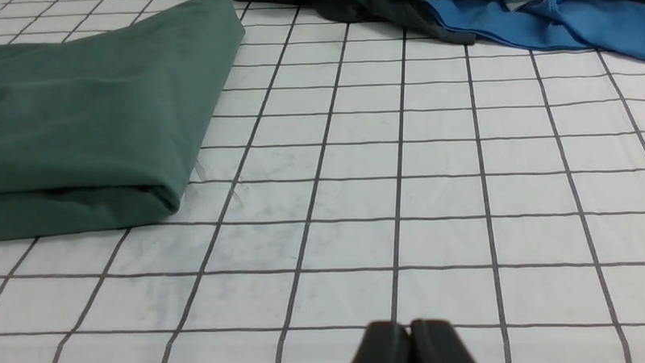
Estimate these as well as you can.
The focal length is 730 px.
Need depth of point (x=170, y=138) from the camera.
A) 44 cm B) 296 cm C) 82 cm D) 156 cm
=> A) 44 cm
Need depth of point (x=178, y=288) from the camera.
A) 37 cm B) 162 cm C) 18 cm D) 78 cm
=> A) 37 cm
Need depth of point (x=442, y=242) from the camera.
A) 65 cm B) 38 cm C) 22 cm
=> B) 38 cm
Need depth of point (x=106, y=52) from the camera.
A) 76 cm B) 53 cm C) 36 cm
=> B) 53 cm
Need depth of point (x=168, y=291) from the camera.
A) 20 cm B) 11 cm C) 37 cm
=> C) 37 cm
Need depth of point (x=375, y=287) from the camera.
A) 10 cm B) 19 cm C) 36 cm
=> C) 36 cm
From the camera, how far is point (x=642, y=33)?
A) 83 cm B) 53 cm
=> B) 53 cm
How far apart, point to point, are point (x=375, y=287) and point (x=178, y=288)?
A) 1 cm B) 10 cm C) 2 cm D) 5 cm
=> B) 10 cm
